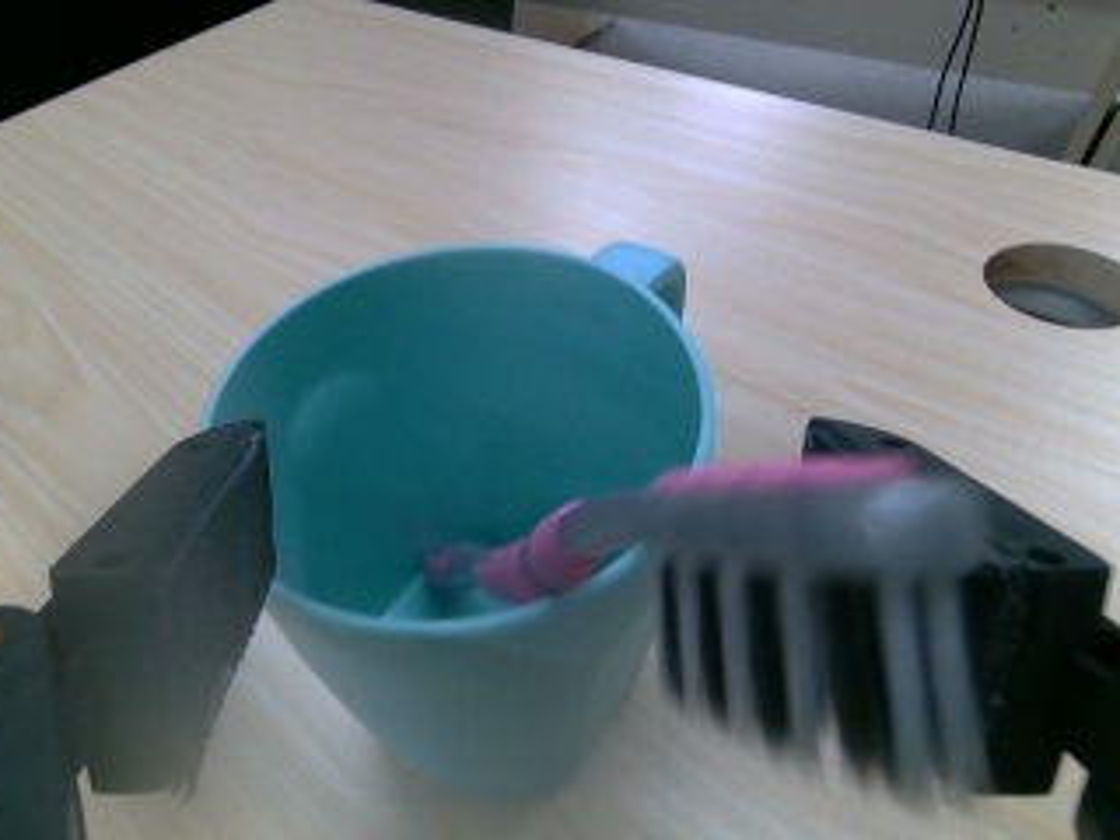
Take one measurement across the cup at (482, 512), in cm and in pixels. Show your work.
Actual size ≈ 11.8 cm
Edge pixels: (423, 252), (545, 788)
Apparent size = √((545 − 423)² + (788 − 252)²) = 550 px
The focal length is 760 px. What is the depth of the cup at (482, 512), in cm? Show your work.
Depth = focal length × actual size / apparent size = 760 × 11.8 / 550 = 16.3 cm
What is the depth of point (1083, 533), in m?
0.206
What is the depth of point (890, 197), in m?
0.322
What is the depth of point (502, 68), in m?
0.460
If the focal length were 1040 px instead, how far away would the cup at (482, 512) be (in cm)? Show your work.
Depth = focal length × actual size / apparent size = 1040 × 11.8 / 550 = 22.3 cm
